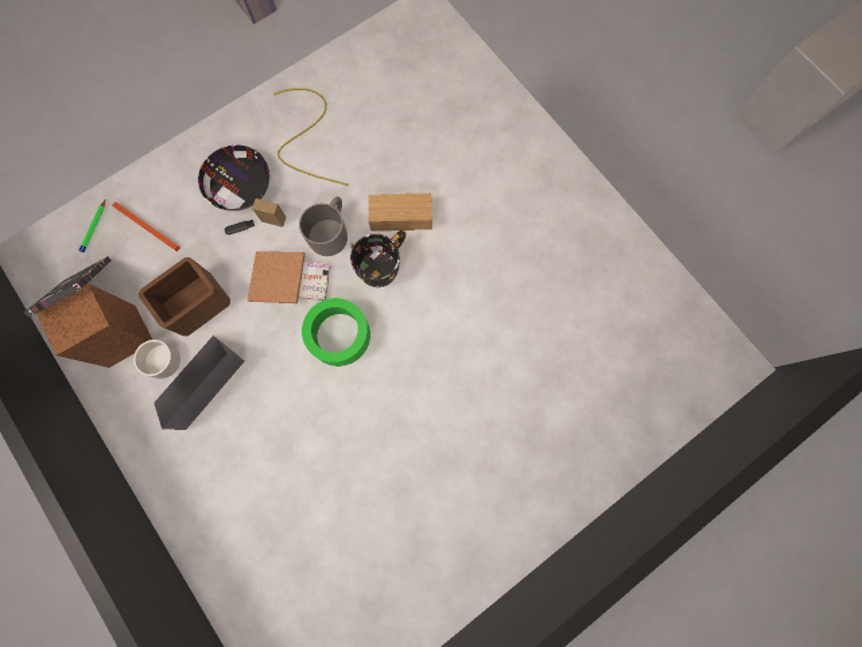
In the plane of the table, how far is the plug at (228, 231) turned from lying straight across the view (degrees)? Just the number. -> 19
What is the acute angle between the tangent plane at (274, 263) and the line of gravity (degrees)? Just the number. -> 79
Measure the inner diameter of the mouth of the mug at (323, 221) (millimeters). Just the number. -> 69
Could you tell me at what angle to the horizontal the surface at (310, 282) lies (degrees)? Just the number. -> 0
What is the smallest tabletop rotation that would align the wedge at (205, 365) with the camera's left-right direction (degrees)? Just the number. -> 53
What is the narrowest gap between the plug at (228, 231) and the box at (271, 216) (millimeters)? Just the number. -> 13
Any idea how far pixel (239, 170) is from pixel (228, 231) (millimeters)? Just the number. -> 120
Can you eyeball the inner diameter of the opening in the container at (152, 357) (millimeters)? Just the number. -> 54
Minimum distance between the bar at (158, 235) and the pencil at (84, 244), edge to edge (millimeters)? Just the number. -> 17
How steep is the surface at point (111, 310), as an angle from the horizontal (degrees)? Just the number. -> 90
